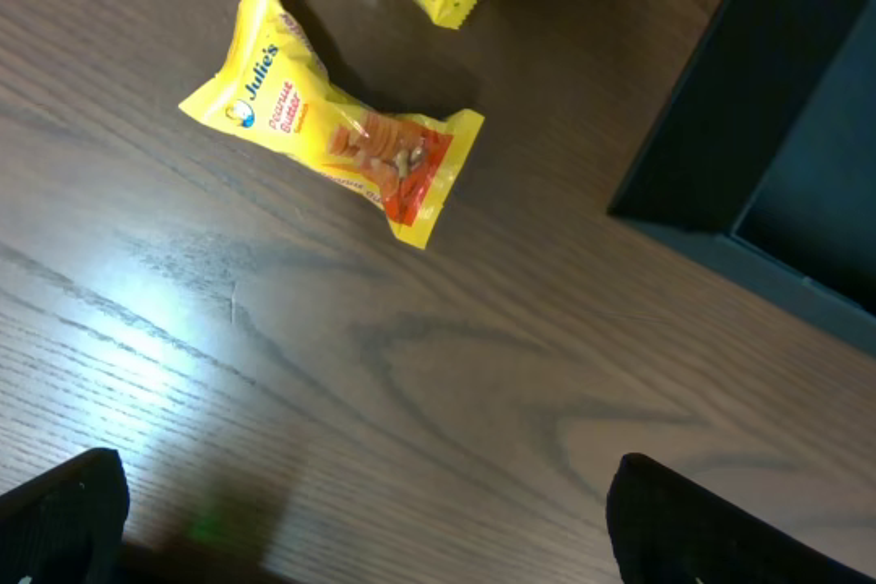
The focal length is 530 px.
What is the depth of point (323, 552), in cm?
29.8
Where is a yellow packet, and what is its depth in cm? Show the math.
Location: (271, 103)
Endpoints: (227, 57), (452, 184)
Apparent span = sqrt((452 - 227)^2 + (184 - 57)^2) = 258 px
Real span ≈ 10.9 cm
Distance from the camera = focal length * real span / apparent span = 530 * 10.9 / 258 = 22.4 cm
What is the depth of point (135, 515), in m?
0.28
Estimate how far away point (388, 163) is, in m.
0.22
